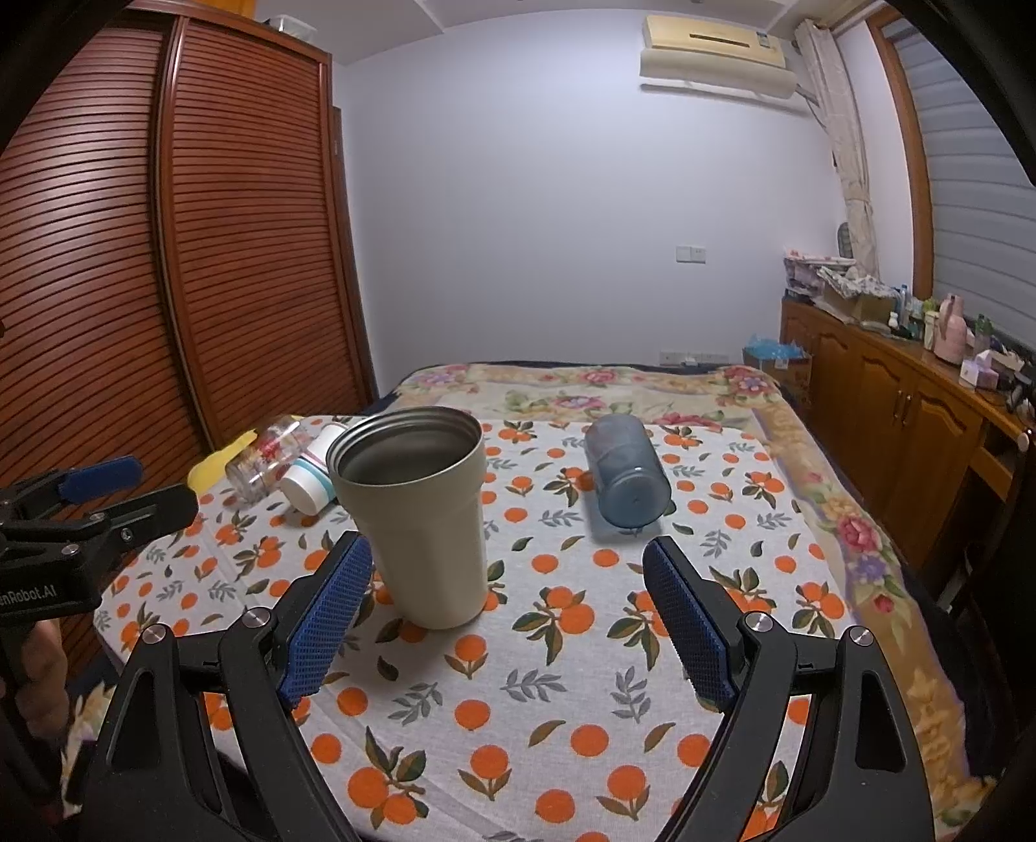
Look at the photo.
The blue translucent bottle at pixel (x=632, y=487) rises 2.5 in from the bed.
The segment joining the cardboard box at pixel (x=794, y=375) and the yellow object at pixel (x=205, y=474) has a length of 86.1 in.
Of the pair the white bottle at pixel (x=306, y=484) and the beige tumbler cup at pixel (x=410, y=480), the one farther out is the white bottle.
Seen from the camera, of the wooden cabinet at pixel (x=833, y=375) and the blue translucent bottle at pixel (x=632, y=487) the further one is the wooden cabinet.
